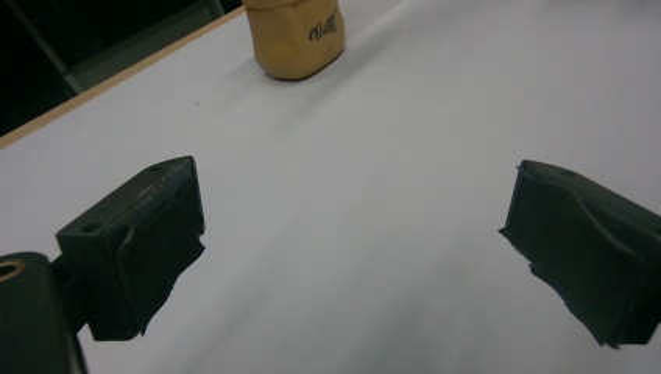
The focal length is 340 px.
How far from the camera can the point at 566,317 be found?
12.2 centimetres

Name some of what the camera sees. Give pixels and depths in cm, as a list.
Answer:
- pouch (296, 36): 26.4 cm

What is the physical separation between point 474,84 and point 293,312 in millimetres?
196

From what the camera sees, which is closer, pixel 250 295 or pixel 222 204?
pixel 250 295

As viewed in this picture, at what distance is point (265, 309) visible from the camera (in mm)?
149

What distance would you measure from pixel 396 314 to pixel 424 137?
11.4 cm

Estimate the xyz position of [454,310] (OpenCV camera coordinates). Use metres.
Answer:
(0.049, 0.049, 0.132)

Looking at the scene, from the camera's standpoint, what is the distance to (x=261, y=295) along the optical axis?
0.15m

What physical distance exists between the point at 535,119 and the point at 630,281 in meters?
0.17

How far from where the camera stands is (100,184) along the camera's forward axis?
246 millimetres

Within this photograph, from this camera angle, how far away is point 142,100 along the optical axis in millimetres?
335

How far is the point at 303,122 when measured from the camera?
0.25 metres

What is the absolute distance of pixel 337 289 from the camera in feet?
0.49

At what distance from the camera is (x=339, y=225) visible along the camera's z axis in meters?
0.17

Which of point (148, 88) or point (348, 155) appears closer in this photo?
point (348, 155)

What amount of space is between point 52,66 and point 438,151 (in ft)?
5.36

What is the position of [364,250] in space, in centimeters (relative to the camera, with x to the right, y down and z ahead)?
(1.7, 3.0, 16.0)

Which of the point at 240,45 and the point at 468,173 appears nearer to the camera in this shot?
the point at 468,173
